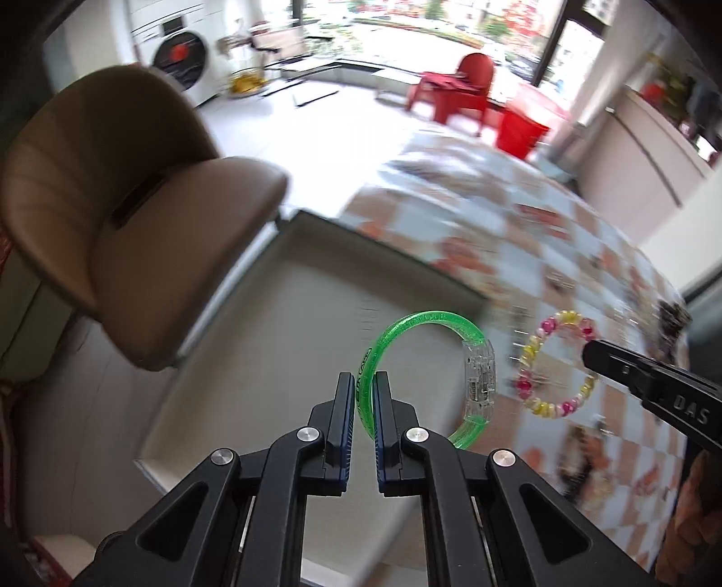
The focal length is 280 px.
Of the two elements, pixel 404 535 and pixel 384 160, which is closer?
pixel 404 535

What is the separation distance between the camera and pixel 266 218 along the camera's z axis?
0.475 m

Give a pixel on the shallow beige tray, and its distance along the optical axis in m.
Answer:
(270, 342), 0.216 m

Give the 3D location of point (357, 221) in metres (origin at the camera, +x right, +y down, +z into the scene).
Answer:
(-0.007, -0.089, 0.274)

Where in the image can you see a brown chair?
(113,208)

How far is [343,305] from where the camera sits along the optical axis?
0.232m

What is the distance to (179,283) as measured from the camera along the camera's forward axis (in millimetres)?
373

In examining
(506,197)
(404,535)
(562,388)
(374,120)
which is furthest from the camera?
(374,120)

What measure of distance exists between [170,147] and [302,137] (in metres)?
0.925

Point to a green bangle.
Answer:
(424, 375)

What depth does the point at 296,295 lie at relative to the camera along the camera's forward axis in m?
0.234

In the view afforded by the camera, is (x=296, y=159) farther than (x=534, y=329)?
Yes

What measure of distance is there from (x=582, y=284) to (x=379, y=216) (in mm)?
260

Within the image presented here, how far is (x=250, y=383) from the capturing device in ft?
0.660

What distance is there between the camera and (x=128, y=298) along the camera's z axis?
356 mm

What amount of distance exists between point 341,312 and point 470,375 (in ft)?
0.418

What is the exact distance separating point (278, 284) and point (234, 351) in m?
0.071

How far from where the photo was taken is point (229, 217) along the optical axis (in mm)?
430

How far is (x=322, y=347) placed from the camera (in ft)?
0.709

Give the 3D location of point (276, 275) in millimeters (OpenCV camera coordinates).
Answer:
(-79, -30, 241)
